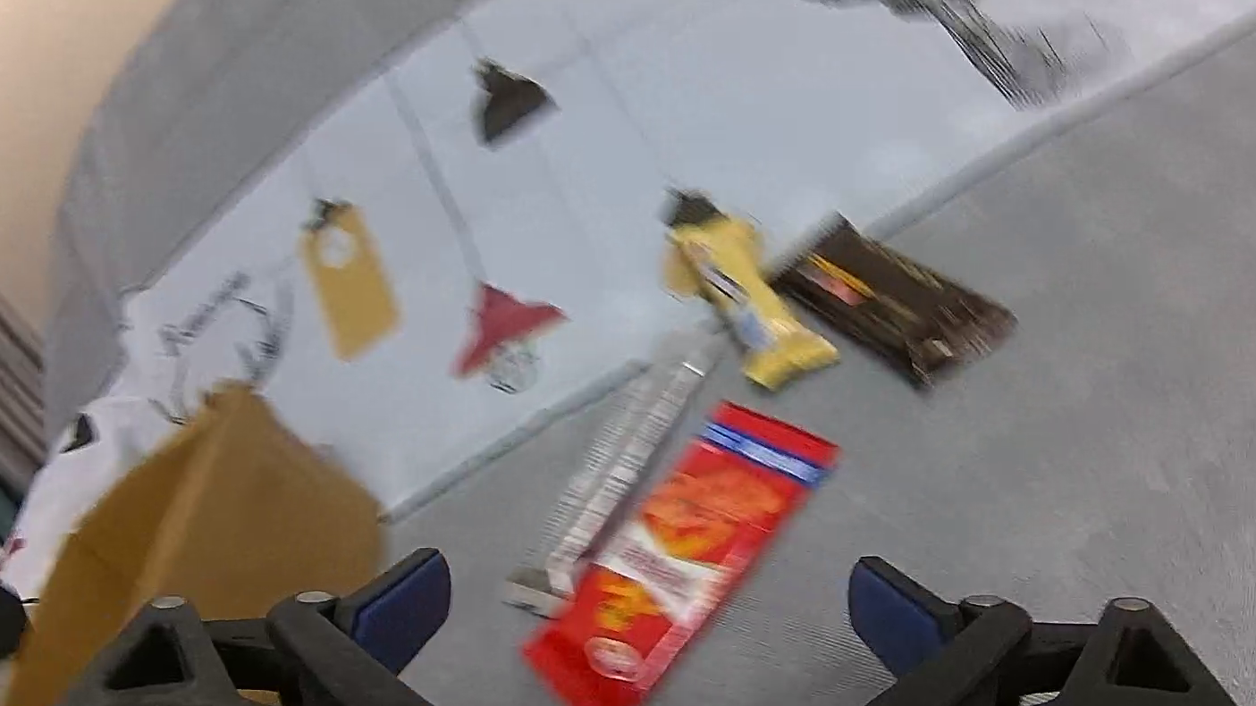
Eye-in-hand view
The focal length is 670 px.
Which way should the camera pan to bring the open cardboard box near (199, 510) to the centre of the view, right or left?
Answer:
left
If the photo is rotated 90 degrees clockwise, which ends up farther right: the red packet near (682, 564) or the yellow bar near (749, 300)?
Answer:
the yellow bar
